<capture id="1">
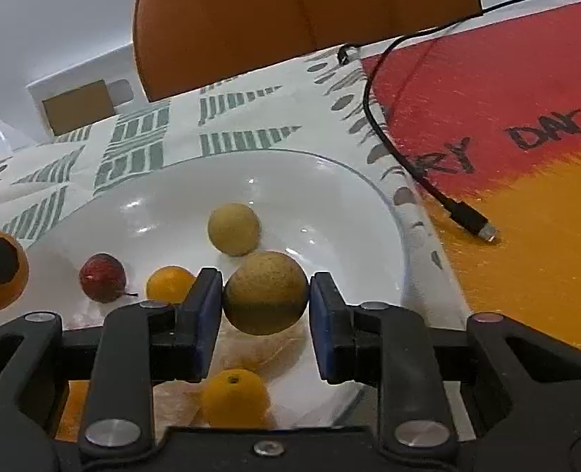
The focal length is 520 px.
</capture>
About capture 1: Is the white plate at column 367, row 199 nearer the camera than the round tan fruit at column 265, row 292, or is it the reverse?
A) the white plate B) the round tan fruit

B) the round tan fruit

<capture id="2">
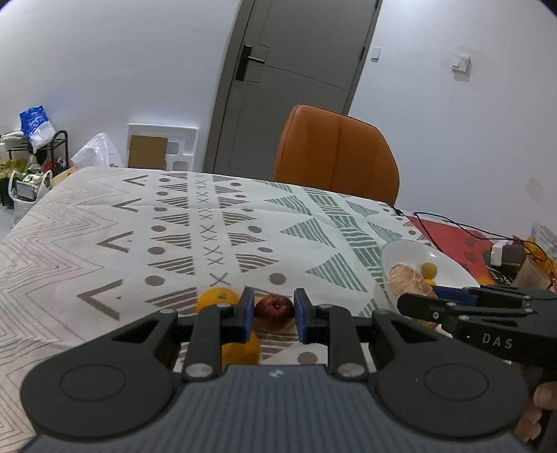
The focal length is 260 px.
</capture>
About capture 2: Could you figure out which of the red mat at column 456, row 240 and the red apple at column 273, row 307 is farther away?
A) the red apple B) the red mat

B) the red mat

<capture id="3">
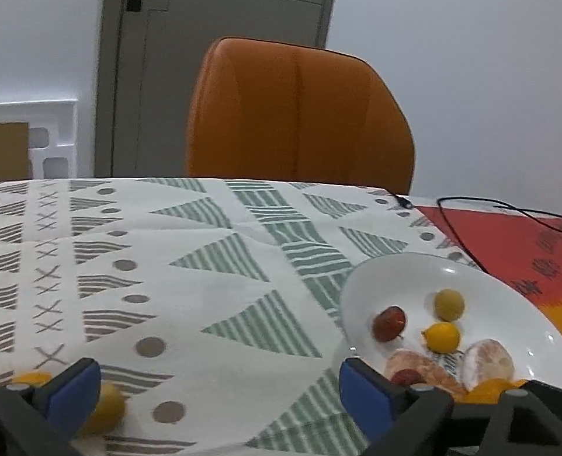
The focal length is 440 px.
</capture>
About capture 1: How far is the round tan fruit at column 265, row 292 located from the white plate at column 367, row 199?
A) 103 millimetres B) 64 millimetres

A) 103 millimetres

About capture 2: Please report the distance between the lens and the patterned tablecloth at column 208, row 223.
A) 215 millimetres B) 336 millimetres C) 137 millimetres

B) 336 millimetres

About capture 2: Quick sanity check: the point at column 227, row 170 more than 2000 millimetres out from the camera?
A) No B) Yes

A) No

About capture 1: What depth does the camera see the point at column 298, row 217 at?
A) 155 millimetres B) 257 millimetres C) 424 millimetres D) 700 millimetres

B) 257 millimetres

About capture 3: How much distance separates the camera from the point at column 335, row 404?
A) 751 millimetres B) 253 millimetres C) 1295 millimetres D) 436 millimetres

B) 253 millimetres

